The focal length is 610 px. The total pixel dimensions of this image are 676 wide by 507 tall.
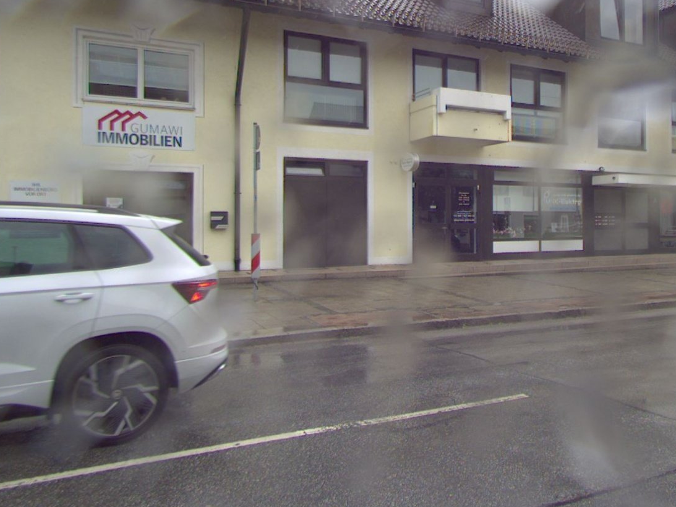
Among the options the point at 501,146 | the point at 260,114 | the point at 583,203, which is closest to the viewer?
the point at 260,114

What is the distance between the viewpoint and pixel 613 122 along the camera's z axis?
67.9 feet

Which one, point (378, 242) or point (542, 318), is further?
point (378, 242)

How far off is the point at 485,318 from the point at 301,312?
3337mm

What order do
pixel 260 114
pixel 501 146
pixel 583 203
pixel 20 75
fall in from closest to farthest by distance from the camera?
pixel 20 75
pixel 260 114
pixel 501 146
pixel 583 203

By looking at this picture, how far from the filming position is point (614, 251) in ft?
58.8

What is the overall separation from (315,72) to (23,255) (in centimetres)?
1160

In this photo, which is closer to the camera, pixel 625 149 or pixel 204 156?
pixel 204 156

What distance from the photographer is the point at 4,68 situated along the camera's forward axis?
12.6m

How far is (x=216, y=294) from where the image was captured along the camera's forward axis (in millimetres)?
4662

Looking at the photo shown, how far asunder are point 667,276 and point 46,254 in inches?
557

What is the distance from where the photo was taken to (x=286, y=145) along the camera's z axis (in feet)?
48.5

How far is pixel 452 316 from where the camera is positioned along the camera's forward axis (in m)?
9.25

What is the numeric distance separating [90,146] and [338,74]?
5910 mm

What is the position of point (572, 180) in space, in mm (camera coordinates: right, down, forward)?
(7347, -2176, 18224)

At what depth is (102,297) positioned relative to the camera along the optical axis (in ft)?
14.3

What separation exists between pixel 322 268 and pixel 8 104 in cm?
691

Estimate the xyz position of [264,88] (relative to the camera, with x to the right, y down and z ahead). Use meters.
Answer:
(-1.70, -3.75, 14.48)

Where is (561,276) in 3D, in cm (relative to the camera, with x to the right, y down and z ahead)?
(536, 55, 1411)

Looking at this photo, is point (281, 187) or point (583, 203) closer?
point (281, 187)

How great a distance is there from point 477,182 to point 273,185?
5843 mm

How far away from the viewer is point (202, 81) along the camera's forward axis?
14.0 meters

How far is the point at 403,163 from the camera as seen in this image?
613 inches
